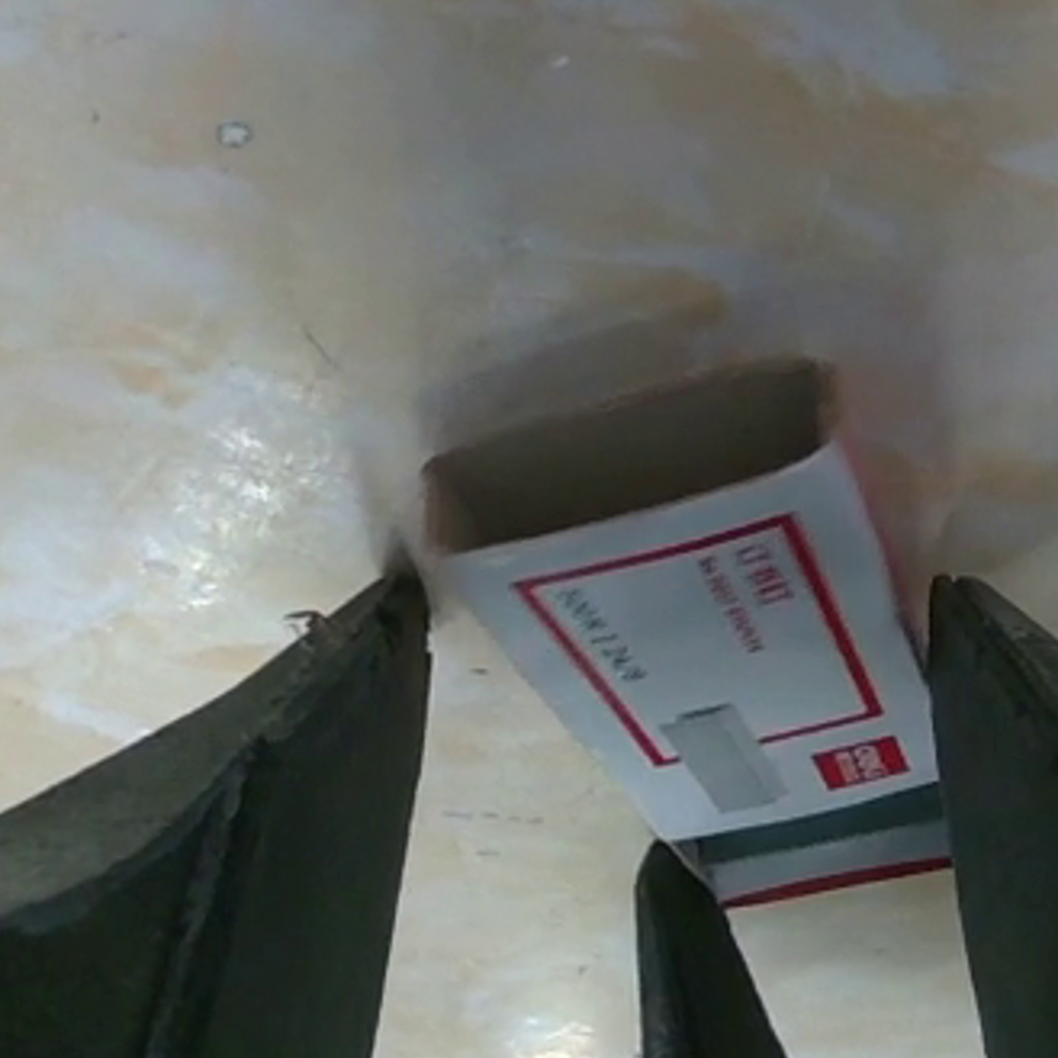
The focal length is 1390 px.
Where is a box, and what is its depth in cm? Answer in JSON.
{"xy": [654, 535], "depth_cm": 13.1}
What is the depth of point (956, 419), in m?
0.134
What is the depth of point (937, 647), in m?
0.139
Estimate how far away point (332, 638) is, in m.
0.120
